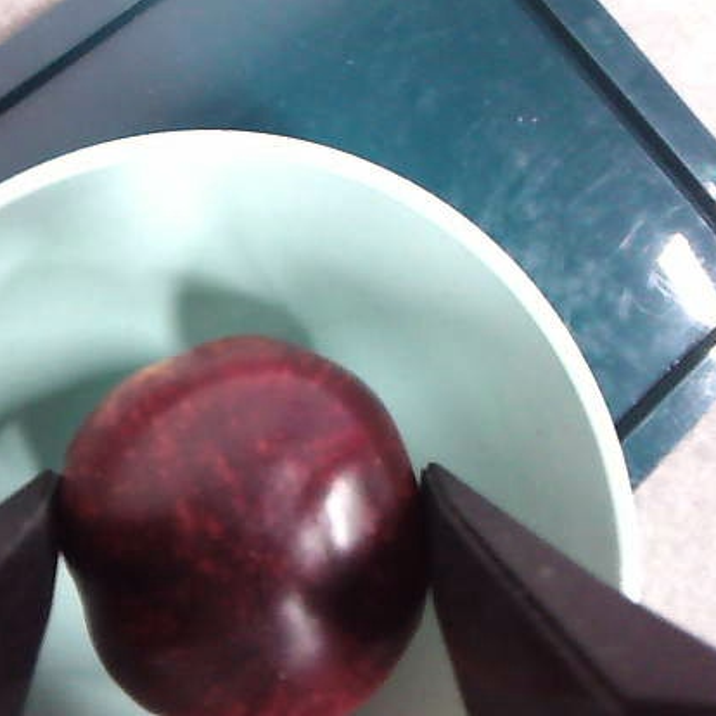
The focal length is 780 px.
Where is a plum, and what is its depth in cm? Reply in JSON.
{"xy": [241, 528], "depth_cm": 9.8}
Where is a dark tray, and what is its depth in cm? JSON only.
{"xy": [509, 94], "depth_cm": 18.6}
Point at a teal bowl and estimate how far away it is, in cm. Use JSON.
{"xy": [199, 153], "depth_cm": 11.6}
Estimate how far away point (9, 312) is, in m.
0.13
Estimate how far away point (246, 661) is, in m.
0.10
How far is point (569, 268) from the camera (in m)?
0.18
